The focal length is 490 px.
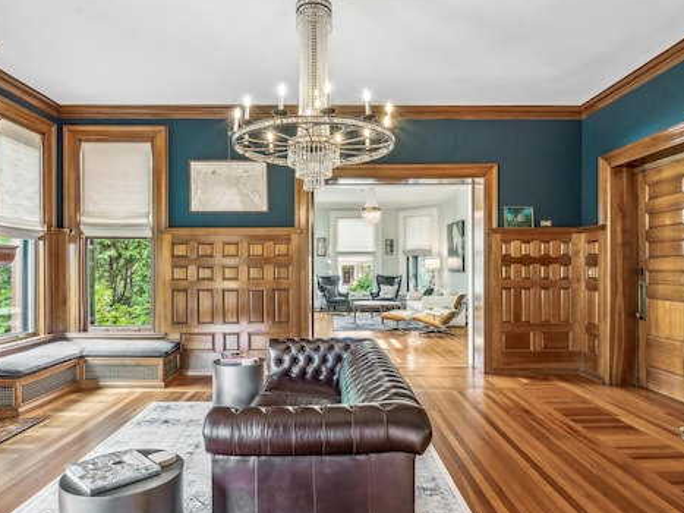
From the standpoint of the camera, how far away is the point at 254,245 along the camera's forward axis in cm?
607

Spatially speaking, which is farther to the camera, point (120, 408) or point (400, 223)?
point (400, 223)

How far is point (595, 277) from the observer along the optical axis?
592 centimetres

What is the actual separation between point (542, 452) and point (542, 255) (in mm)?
3195

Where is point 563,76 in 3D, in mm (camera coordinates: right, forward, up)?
(2323, 5342, 1888)

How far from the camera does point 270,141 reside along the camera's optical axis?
122 inches

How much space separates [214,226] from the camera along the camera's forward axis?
608 cm

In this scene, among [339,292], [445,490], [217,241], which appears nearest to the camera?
[445,490]

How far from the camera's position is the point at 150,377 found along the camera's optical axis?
5.37 meters

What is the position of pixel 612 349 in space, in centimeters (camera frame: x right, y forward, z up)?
(304, 564, -105)

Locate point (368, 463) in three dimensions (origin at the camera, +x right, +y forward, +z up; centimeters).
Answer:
(11, 207, -88)

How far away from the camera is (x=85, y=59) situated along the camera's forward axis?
464cm

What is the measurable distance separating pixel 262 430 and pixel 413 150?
4.87 metres

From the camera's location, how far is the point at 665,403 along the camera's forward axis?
4915 millimetres

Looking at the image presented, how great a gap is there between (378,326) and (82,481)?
9.14 meters

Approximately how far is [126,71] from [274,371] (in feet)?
11.1

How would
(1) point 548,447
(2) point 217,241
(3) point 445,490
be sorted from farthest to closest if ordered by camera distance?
1. (2) point 217,241
2. (1) point 548,447
3. (3) point 445,490

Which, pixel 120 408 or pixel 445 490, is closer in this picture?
pixel 445 490

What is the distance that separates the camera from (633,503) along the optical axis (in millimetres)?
2871

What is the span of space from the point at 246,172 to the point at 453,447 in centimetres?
403

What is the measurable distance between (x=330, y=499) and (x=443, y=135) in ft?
16.8

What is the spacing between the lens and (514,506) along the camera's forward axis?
9.23ft

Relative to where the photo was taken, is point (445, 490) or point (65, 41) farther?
point (65, 41)
